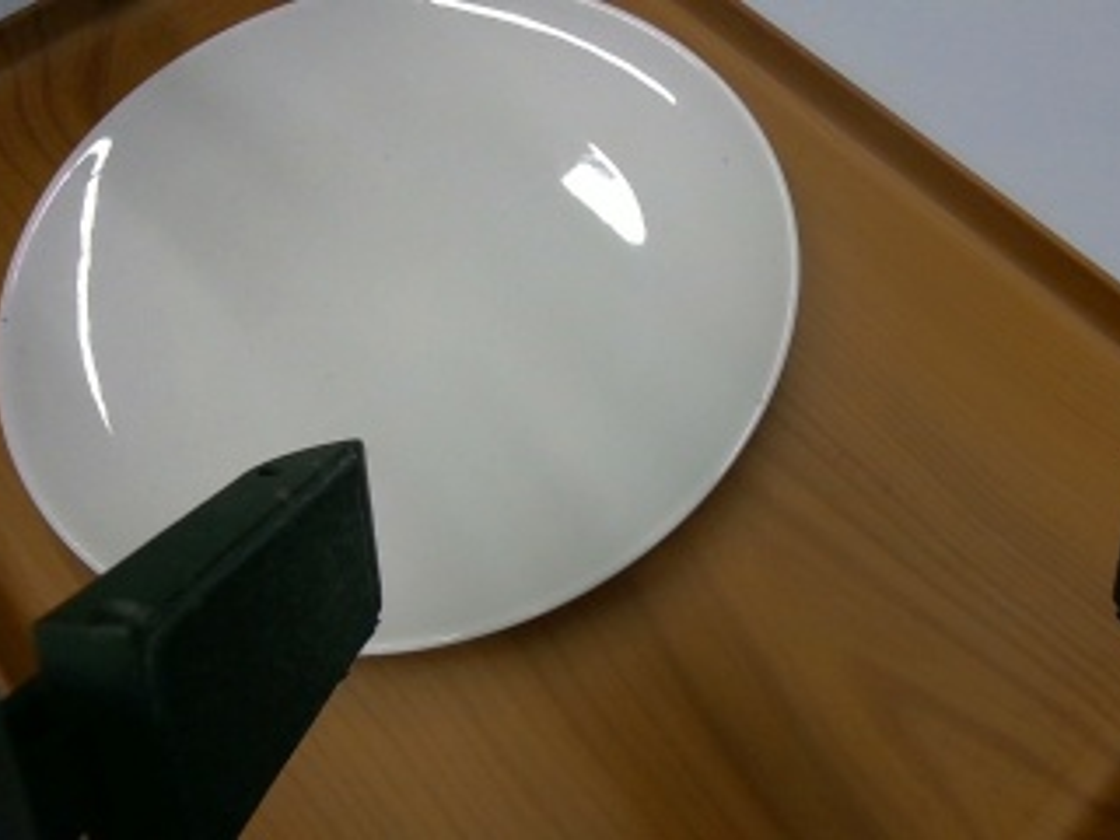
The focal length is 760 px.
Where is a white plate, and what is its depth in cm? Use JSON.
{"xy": [414, 236], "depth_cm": 21.9}
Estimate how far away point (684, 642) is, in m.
0.176
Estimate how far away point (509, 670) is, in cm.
17.4
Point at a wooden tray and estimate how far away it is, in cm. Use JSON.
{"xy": [855, 670], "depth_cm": 17.4}
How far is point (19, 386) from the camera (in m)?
0.188
